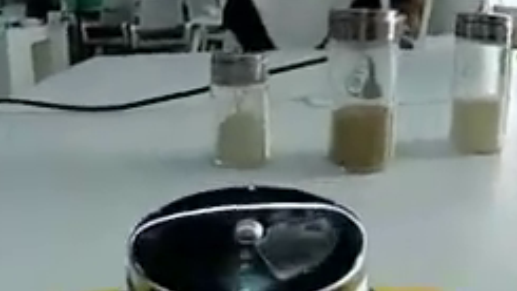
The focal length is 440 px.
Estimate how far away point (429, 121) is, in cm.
46.9
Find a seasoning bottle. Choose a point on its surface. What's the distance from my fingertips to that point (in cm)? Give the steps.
Where the fingertips would meet: pixel (243, 269), depth ≈ 12.4 cm
Seasoning bottle: pixel (366, 36), depth ≈ 30.8 cm
Forward = object depth − fingertip depth = 30.8 − 12.4 = 18.4 cm
Right of the fingertips ≈ 8.4 cm
Down from the fingertips ≈ -9.4 cm
Straight-line distance = √(forward² + right² + down²) = √(18.4² + 8.4² + (-9.4)²) = 22.3 cm
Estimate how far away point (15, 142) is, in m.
0.40
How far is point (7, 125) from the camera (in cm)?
46.3
